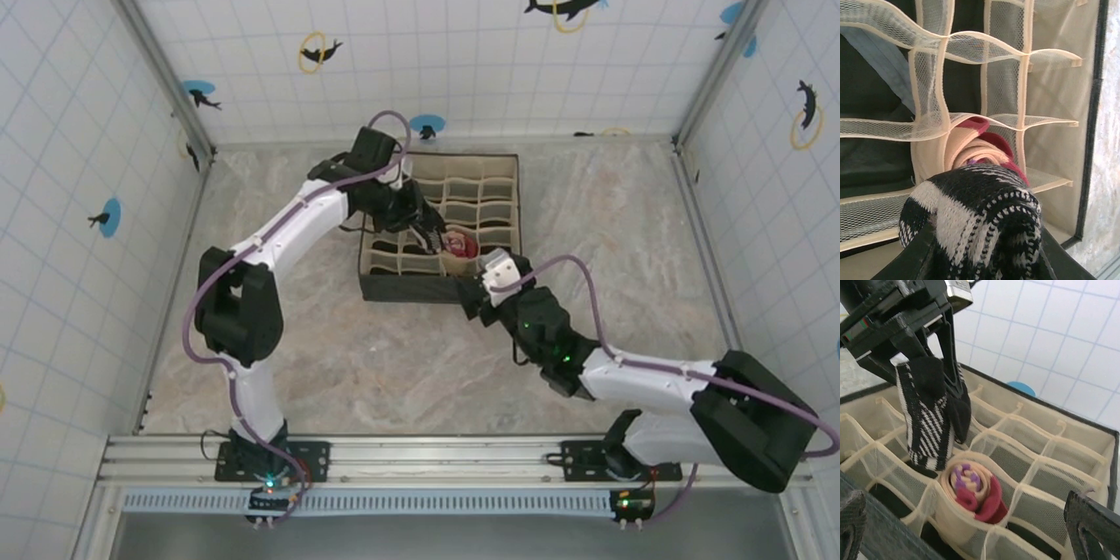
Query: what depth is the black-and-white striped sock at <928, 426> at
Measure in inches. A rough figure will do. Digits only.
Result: 7
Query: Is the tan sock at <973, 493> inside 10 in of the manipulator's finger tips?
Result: Yes.
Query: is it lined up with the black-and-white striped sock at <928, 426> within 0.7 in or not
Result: No.
